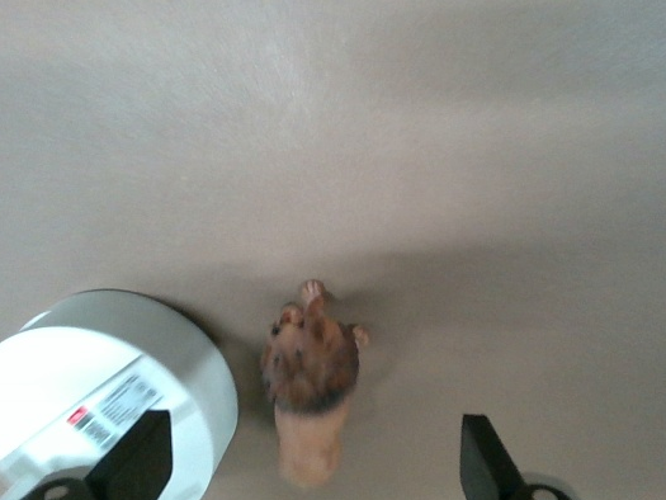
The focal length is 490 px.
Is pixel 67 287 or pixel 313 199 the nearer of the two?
pixel 313 199

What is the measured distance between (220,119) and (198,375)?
0.112m

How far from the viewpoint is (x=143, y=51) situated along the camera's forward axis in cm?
19.7

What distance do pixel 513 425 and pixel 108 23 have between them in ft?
0.823

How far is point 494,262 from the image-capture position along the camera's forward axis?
207 mm

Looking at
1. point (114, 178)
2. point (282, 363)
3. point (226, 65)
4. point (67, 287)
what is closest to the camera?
point (282, 363)

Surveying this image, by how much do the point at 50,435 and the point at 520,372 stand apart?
0.711ft

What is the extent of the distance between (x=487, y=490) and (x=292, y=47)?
163 millimetres

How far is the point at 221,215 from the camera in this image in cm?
21.7

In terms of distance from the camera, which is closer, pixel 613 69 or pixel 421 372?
pixel 613 69

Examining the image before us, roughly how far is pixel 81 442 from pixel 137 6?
18.6 cm

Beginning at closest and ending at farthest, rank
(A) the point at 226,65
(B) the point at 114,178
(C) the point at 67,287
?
(A) the point at 226,65
(B) the point at 114,178
(C) the point at 67,287

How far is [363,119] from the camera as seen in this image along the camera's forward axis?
195mm

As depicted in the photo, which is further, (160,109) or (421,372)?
(421,372)

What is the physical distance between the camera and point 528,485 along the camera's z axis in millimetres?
108

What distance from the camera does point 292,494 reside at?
270mm

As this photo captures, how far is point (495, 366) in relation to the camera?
22.5 centimetres

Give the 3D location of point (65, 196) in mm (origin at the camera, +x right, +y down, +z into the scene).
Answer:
(-120, -24, 224)

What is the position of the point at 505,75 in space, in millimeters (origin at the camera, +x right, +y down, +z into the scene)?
(65, -65, 182)

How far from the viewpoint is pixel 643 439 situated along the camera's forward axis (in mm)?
228

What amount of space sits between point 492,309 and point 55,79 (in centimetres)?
20.9

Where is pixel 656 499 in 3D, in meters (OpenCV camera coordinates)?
(0.163, 0.125, 0.239)

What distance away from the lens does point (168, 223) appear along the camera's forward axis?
0.222 meters
